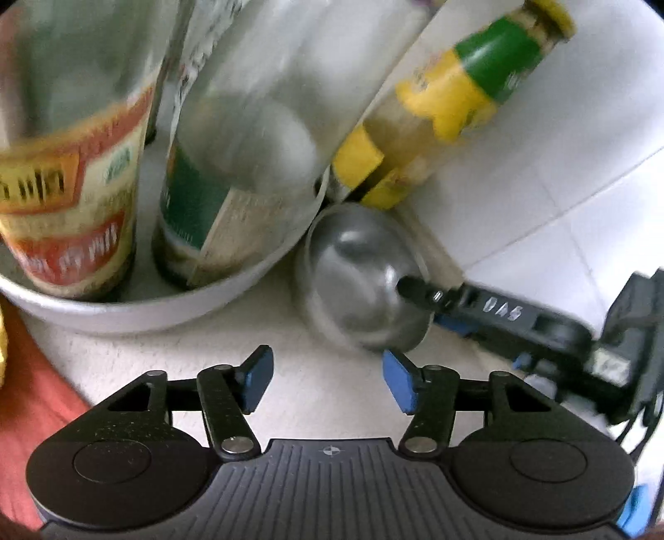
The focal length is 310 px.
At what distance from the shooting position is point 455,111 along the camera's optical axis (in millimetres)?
153

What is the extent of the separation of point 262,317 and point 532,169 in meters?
0.251

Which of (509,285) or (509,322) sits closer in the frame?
(509,322)

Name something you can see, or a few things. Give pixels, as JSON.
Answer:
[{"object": "steel bowl", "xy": [357, 278]}]

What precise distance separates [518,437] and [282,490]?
0.052 meters

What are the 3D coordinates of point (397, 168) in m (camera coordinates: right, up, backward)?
(0.045, 0.072, -0.193)

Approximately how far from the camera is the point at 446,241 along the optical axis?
0.980 ft

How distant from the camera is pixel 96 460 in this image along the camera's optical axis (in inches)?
1.65

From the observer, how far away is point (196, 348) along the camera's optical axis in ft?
0.569

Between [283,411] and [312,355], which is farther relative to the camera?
[312,355]

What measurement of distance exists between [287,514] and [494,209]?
11.33 inches

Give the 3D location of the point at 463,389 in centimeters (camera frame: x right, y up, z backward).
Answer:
(4.4, -3.6, -9.1)

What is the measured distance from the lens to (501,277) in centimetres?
29.3

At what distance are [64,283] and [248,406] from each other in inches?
3.90

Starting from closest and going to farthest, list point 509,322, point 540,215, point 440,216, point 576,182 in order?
1. point 509,322
2. point 576,182
3. point 540,215
4. point 440,216

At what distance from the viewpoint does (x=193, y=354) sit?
0.171 metres

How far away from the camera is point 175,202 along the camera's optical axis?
0.405 feet

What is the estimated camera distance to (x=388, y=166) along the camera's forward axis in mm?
195
